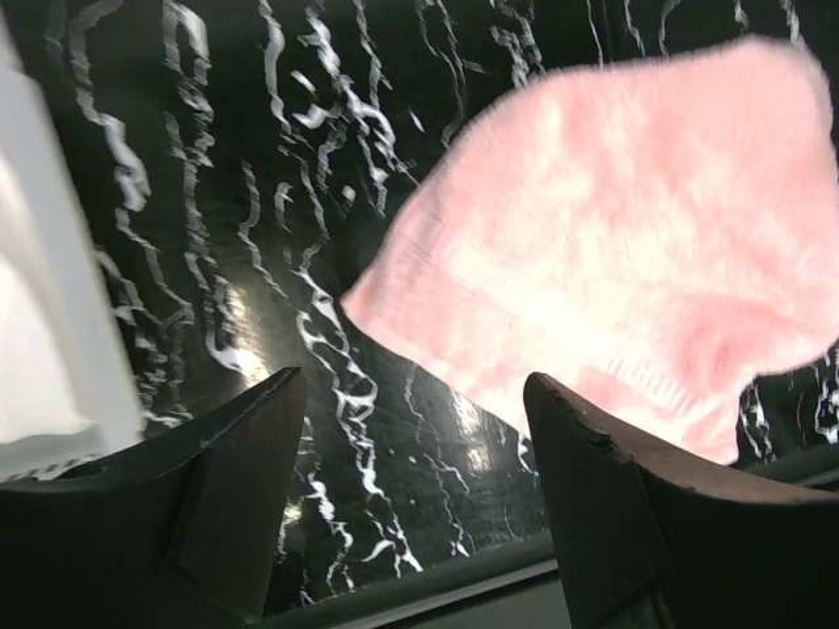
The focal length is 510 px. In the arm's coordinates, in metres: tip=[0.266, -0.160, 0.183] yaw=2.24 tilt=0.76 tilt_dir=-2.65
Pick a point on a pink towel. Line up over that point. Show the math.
Pink towel: pixel (624, 235)
Where the gripper would land: (370, 317)
Error right in the image ≈ 0.155 m
Error up in the image ≈ 0.052 m
Image right, in the arm's axes = (cos(yaw), sin(yaw)) = (cos(2.24), sin(2.24)) = (-0.620, 0.784)
Image up, in the arm's axes = (-sin(yaw), cos(yaw)) = (-0.784, -0.620)
Move = error right × image right + error up × image up = 0.155 × (-0.620, 0.784) + 0.052 × (-0.784, -0.620) = (-0.137, 0.089) m
New position = tip + move = (0.266, -0.160) + (-0.137, 0.089) = (0.129, -0.071) m
Length of the move = √((-0.137)² + 0.089²) = 0.163 m
Already lined up (within 0.02 m)? 0.163 ≥ 0.02, so no
